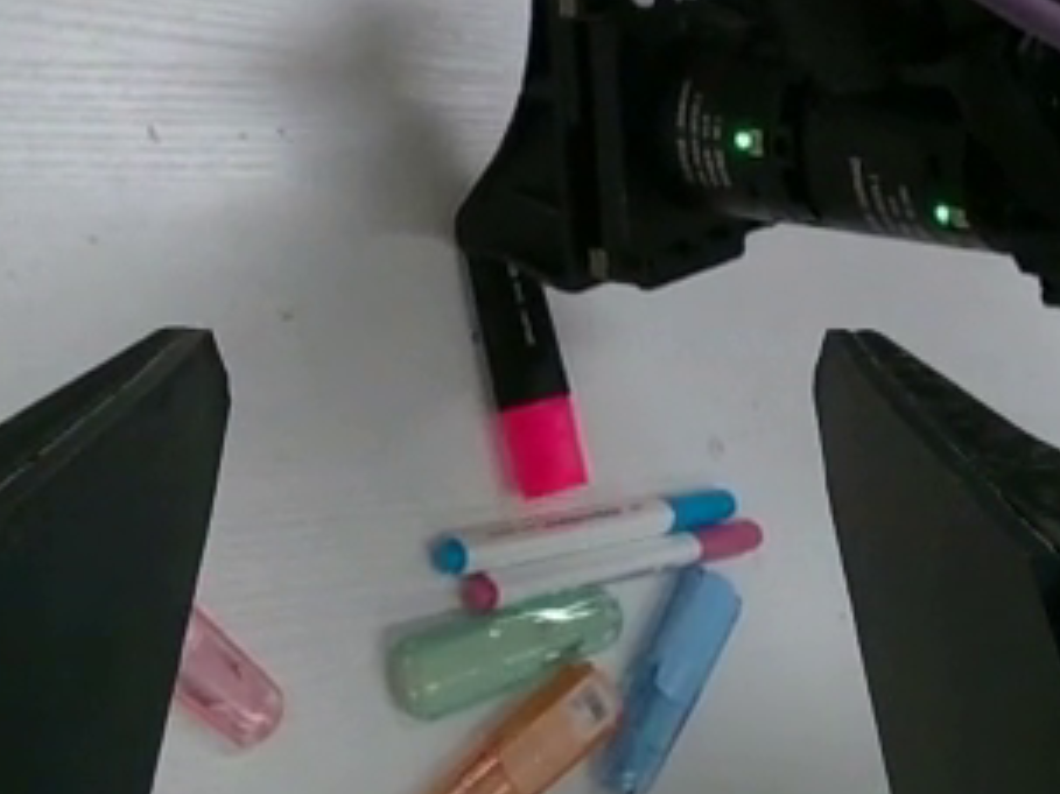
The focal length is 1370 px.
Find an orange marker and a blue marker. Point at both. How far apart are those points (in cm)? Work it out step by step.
Orange marker: at (571, 711), depth ~ 45.6 cm
Blue marker: at (680, 659), depth ~ 48.3 cm
Difference across the image ~ 3.9 cm
Depth difference = 48.3 - 45.6 = 2.7 cm
Total distance = sqrt(difference across the image**2 + depth difference**2) = sqrt(3.9**2 + 2.7**2) = 4.7 cm
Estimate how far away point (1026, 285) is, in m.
0.637
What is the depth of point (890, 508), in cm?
11.8
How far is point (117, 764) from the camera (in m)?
0.114
